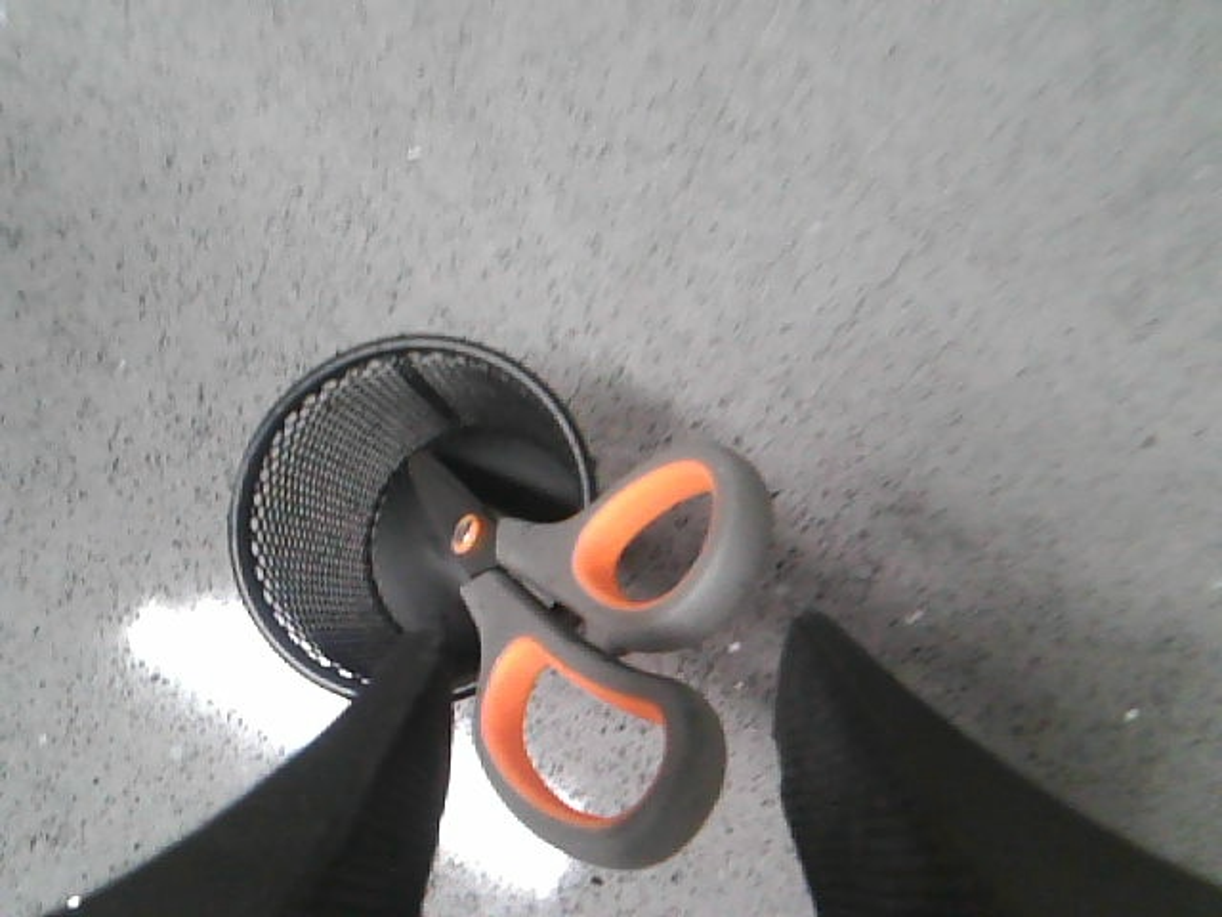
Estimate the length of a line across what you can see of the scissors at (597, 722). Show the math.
Physical size: about 6.2 cm
Opposite edges: (590, 505), (602, 864)
Size in pixels = sqrt((602 - 590)^2 + (864 - 505)^2) = 359 px
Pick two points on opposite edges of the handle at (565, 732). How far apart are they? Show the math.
Physical size: about 3.3 cm
Opposite edges: (515, 814), (611, 658)
Size in pixels = sqrt((611 - 515)^2 + (814 - 658)^2) = 183 px
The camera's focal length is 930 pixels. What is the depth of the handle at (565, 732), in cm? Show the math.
Distance = focal length * physical size / size in pixels = 930 * 3.3 / 183 = 16.8 cm
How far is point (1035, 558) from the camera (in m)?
0.31
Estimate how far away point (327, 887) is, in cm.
6.7
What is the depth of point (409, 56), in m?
0.36
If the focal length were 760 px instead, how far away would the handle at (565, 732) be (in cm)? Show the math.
Distance = focal length * physical size / size in pixels = 760 * 3.3 / 183 = 13.7 cm
